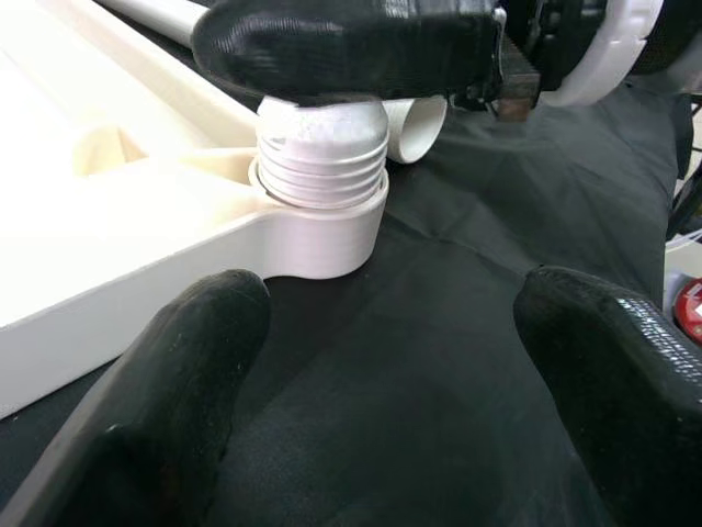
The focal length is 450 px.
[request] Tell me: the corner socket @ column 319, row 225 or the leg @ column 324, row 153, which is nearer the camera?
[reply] The leg is the nearer one.
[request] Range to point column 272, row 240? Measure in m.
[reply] Its depth is about 0.162 m.
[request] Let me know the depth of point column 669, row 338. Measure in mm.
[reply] It's 65 mm away.
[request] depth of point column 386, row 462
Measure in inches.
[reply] 5.6 in from the camera.
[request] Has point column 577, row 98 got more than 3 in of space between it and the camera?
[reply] yep
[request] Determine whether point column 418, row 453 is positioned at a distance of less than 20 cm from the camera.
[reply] yep
